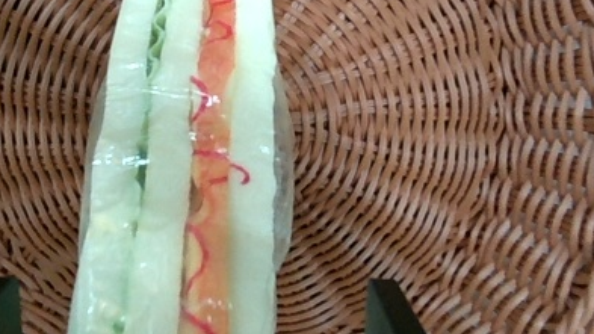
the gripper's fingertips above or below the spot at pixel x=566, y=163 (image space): below
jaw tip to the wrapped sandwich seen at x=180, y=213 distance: 2.7 cm
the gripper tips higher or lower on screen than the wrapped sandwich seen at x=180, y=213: lower
